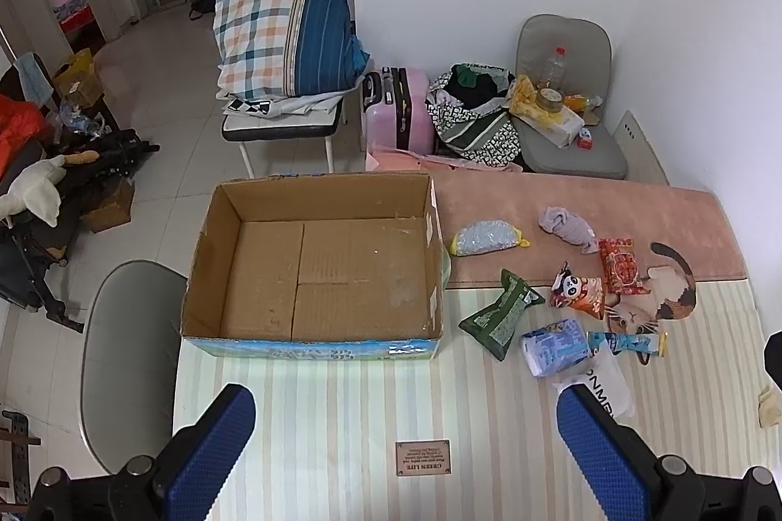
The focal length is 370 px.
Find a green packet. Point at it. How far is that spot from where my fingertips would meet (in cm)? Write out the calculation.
Where the fingertips would meet: pixel (403, 373), depth ~ 13.1 cm
Green packet: pixel (492, 326), depth ~ 51.8 cm
Forward = object depth - fingertip depth = 51.8 - 13.1 = 38.7 cm
Right of the fingertips ~ 12.8 cm
Down from the fingertips ~ 3.5 cm
Total distance = sqrt(forward**2 + right**2 + down**2) = sqrt(38.7**2 + 12.8**2 + 3.5**2) = 40.9 cm
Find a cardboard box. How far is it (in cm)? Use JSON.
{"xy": [112, 212], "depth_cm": 140.5}
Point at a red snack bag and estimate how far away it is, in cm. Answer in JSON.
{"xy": [619, 263], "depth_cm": 57.6}
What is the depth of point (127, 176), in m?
1.554
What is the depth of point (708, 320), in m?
0.562
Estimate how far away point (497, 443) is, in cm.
47.7
